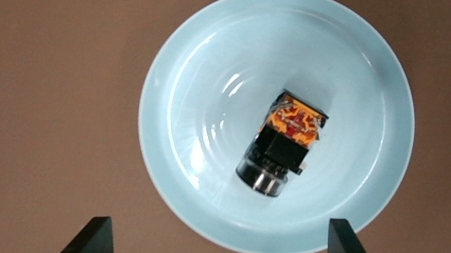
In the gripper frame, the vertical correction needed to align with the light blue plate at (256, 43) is 9.3 cm up.
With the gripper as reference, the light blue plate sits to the right.
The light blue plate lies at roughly 25.2 cm from the camera.
